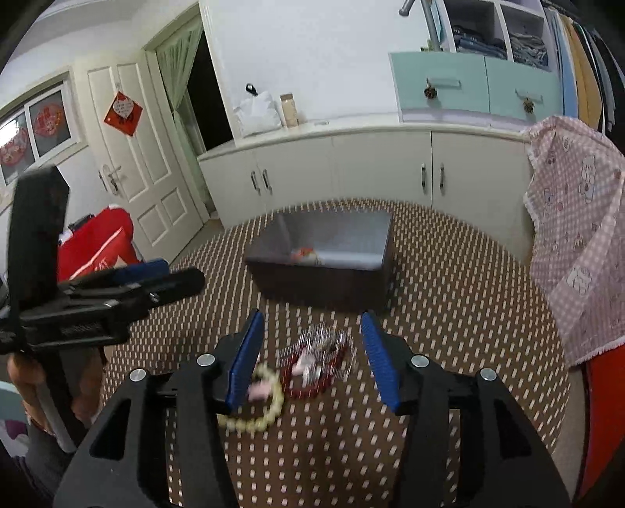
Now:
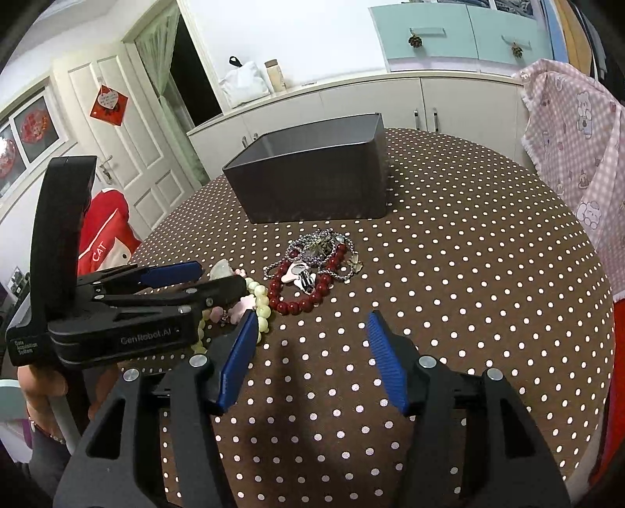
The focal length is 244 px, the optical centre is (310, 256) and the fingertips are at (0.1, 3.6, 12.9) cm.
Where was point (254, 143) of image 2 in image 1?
[271, 224]
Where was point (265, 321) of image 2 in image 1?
[279, 408]
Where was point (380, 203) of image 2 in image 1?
[381, 306]
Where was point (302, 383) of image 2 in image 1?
[307, 452]
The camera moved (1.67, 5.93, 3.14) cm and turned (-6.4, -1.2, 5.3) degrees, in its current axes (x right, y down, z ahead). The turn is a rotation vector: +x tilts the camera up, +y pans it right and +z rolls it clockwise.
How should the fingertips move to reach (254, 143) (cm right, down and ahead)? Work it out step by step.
Same point in image 1: (271, 224)
Lens distortion: too large to triangulate
Depth ≈ 24.9 cm
Right of the camera ≈ -6.3 cm
Down from the camera ≈ -12.7 cm
Offset = (right, down, depth) - fingertips = (-6.3, -12.7, 24.9) - (0.1, 3.6, 12.9) = (-6.4, -16.3, 12.0) cm
Would the fingertips close on that exact spot? no
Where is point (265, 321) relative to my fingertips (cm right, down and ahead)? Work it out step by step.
Same point in image 1: (279, 408)
Lens distortion: too large to triangulate
Depth ≈ 14.6 cm
Right of the camera ≈ -2.8 cm
Down from the camera ≈ 4.0 cm
Offset = (right, down, depth) - fingertips = (-2.8, 4.0, 14.6) - (0.1, 3.6, 12.9) = (-2.9, 0.4, 1.7) cm
Would the fingertips close on that exact spot? no
